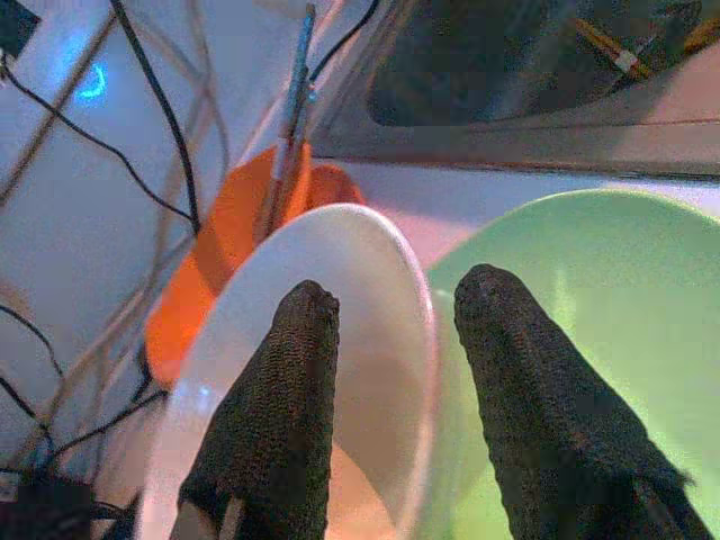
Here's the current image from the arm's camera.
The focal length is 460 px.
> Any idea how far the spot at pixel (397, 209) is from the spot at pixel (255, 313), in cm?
14.6
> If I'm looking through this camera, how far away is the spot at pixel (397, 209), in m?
0.306
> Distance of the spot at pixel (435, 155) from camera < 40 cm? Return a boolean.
True
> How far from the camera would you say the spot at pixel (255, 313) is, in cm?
19.1
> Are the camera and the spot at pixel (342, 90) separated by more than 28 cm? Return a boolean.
True
